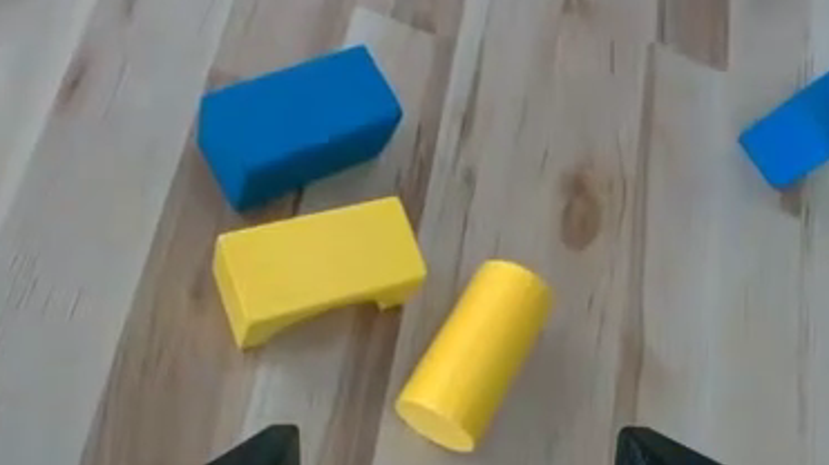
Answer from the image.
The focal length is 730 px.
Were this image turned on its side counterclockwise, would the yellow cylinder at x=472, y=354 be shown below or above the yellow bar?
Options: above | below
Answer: above
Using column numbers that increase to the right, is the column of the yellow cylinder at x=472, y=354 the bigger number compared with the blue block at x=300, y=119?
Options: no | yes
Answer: yes
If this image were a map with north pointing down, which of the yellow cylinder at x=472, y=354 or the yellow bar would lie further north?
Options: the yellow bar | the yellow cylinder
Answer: the yellow cylinder
